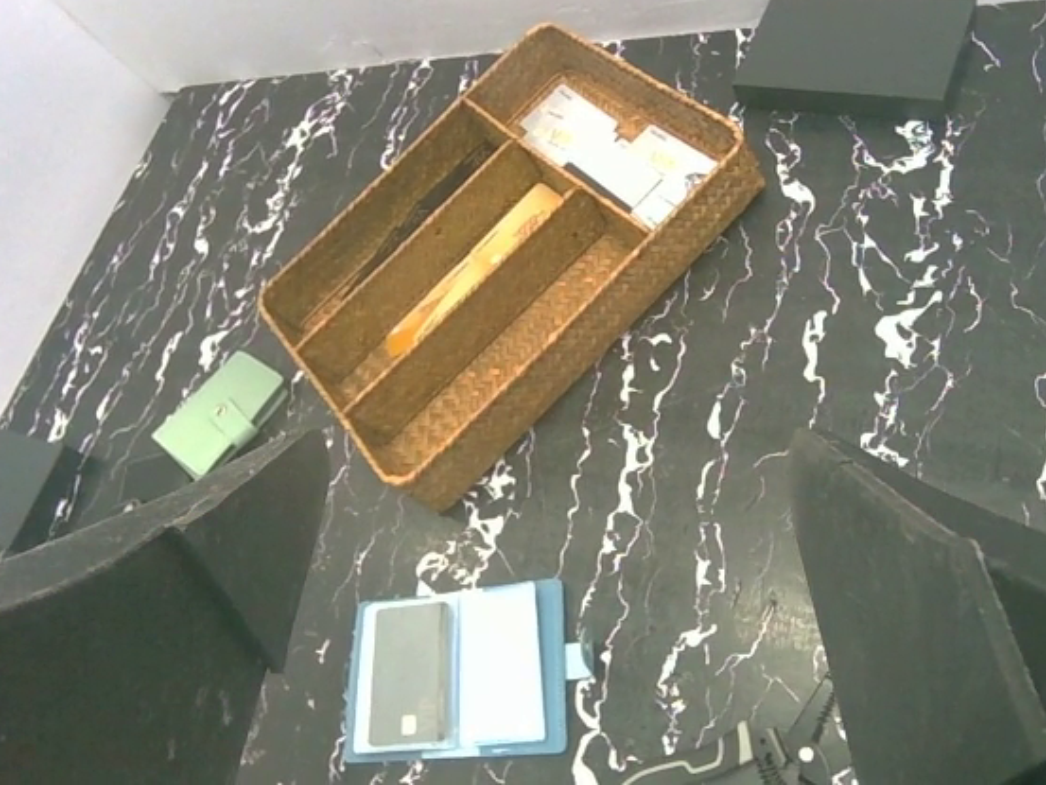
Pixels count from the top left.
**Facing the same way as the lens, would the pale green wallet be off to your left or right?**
left

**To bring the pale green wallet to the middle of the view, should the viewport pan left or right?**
left

